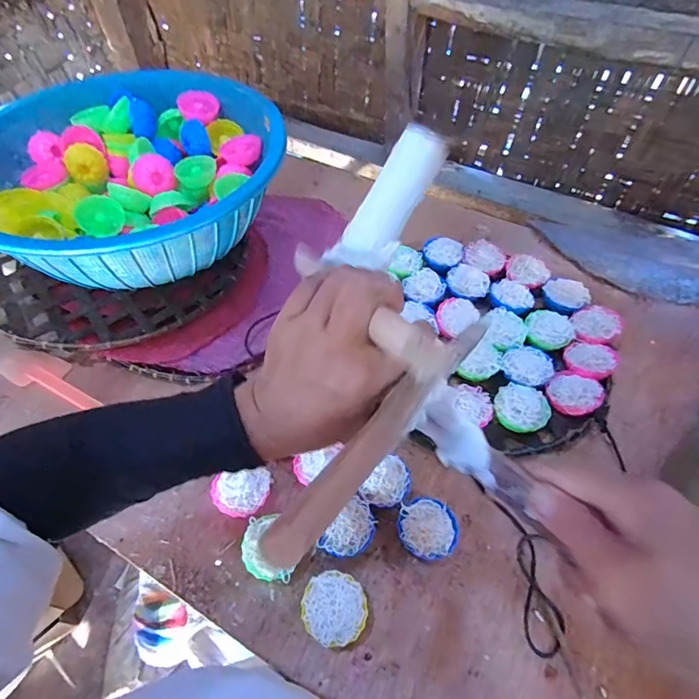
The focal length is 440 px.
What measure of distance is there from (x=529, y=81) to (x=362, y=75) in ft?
1.05

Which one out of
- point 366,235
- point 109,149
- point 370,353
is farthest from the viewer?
point 109,149

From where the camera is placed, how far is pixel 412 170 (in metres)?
0.30

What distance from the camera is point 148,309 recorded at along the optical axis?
0.60 meters

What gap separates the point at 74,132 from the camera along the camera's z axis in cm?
65.5

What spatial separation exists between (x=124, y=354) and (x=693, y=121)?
887mm

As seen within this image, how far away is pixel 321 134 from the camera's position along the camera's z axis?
1.06 meters

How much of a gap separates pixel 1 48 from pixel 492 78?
0.94 meters

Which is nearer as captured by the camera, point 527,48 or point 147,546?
point 147,546

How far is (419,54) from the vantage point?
79.3 centimetres

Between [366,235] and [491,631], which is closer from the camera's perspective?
[366,235]

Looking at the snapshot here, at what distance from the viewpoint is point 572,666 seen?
0.41 metres

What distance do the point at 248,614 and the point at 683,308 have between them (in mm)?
711

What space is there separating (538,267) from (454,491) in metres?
0.35

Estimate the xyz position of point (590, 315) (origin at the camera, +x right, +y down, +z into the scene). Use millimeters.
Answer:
(322, -43, 615)

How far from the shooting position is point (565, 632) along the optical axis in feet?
1.39

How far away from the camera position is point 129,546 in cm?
44.5

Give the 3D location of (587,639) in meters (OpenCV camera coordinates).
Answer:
(0.227, 0.279, 0.423)

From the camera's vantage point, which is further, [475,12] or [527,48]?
[527,48]

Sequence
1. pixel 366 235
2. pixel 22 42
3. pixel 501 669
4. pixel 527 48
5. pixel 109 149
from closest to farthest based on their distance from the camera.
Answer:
pixel 366 235
pixel 501 669
pixel 109 149
pixel 527 48
pixel 22 42

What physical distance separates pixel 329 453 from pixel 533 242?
1.661ft

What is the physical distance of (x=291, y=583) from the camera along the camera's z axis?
43.0cm

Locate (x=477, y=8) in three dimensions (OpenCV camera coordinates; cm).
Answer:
(17.9, -48.5, 66.6)
